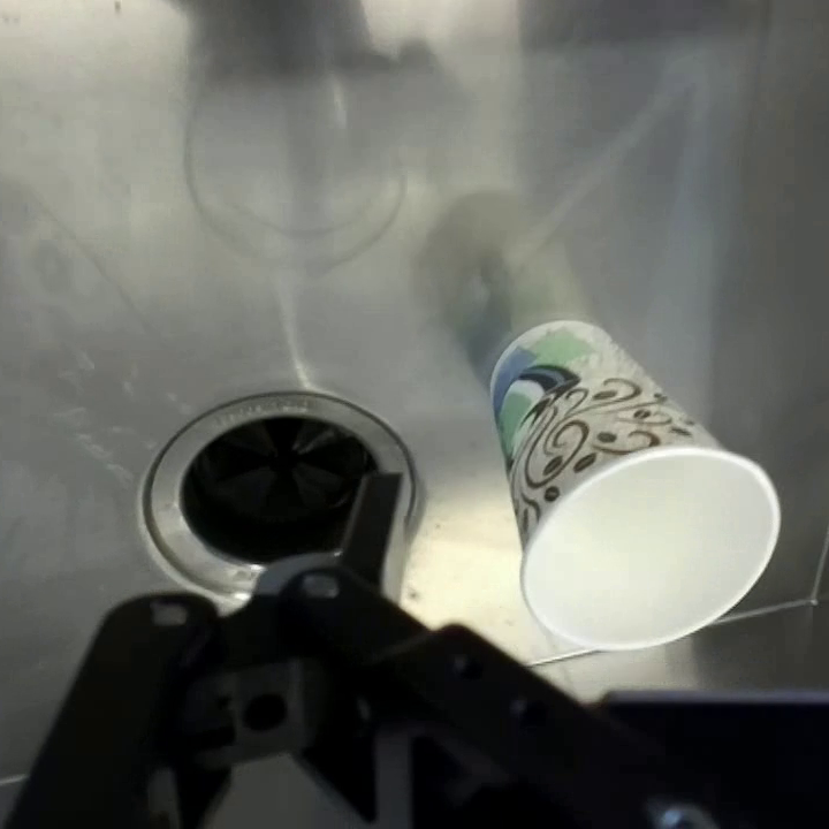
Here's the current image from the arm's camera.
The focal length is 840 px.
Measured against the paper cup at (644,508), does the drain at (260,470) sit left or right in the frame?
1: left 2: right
1
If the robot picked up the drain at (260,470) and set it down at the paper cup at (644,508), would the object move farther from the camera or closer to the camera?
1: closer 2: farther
1
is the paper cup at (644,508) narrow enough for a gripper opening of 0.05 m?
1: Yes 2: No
2
